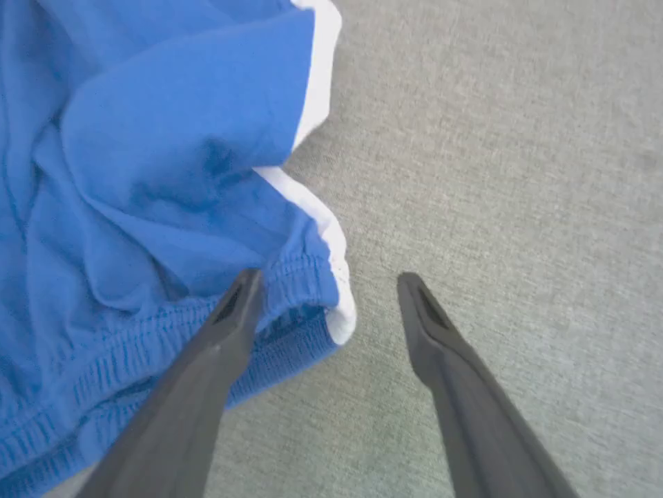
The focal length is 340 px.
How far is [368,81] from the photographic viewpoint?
0.515ft

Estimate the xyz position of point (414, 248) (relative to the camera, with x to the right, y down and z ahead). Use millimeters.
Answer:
(34, 0, 140)

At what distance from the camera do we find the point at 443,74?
159 mm

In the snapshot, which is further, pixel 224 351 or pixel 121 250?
pixel 121 250

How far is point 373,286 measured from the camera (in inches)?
5.38

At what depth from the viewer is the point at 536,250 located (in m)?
0.140

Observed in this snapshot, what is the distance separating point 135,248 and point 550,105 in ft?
0.603

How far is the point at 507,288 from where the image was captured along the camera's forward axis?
0.450ft

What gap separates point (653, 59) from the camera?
16.6 centimetres

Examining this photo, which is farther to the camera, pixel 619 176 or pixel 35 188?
pixel 619 176

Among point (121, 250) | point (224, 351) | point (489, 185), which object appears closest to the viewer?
point (224, 351)

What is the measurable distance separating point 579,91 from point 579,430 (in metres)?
0.145

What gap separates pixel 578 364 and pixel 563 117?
106 mm

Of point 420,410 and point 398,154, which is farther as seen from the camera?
point 398,154

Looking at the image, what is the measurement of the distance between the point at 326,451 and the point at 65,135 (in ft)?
0.467

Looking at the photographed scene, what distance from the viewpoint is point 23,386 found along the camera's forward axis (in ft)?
0.361

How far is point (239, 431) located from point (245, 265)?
6.5 cm

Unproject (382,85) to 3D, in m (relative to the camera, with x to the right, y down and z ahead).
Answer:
(0.024, -0.075, 0.157)

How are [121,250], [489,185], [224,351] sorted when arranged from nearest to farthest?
[224,351] → [121,250] → [489,185]

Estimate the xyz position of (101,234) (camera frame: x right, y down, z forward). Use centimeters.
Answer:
(-7.8, -0.5, 11.2)

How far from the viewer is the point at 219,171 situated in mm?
120

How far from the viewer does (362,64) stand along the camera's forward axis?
15.9 centimetres

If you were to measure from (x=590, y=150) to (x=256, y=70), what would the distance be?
0.145 m
